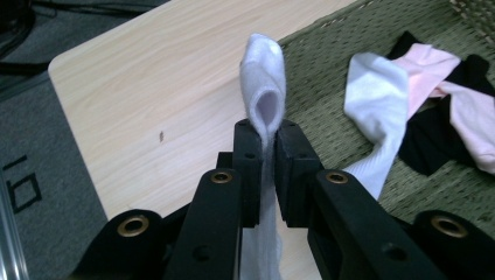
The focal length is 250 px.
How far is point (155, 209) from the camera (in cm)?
33.7
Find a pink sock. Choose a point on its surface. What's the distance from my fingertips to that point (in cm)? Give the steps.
Where the fingertips would meet: pixel (270, 144), depth ≈ 11.2 cm
Pink sock: pixel (429, 63), depth ≈ 36.6 cm
Forward = object depth - fingertip depth = 36.6 - 11.2 = 25.4 cm
Right of the fingertips ≈ 25.5 cm
Down from the fingertips ≈ -11.4 cm
Distance = √(forward² + right² + down²) = √(25.4² + 25.5² + (-11.4)²) = 37.8 cm
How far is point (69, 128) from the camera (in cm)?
112.2
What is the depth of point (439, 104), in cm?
33.8
